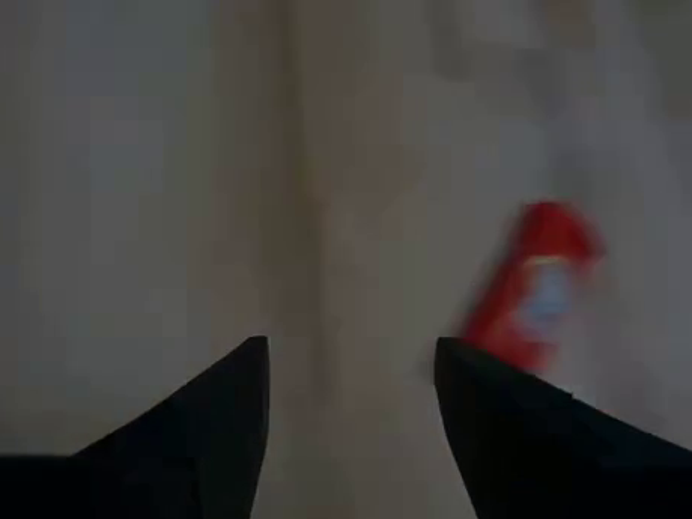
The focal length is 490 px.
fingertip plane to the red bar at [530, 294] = 3.0 in
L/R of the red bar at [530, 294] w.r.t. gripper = Right
